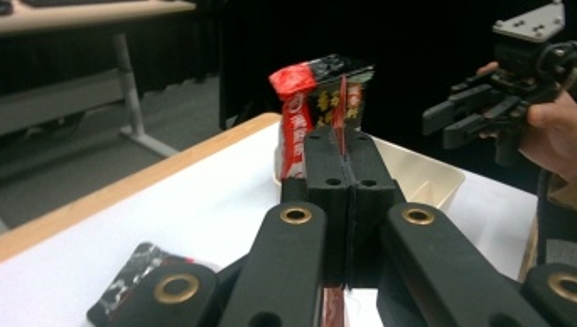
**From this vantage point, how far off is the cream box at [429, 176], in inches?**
19.8

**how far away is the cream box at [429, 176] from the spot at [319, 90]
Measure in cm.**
19.6

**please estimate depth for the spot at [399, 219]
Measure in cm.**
7.5

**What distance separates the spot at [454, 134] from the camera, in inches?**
13.3

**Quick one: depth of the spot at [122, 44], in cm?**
176.2

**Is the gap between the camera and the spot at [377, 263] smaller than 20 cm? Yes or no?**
Yes

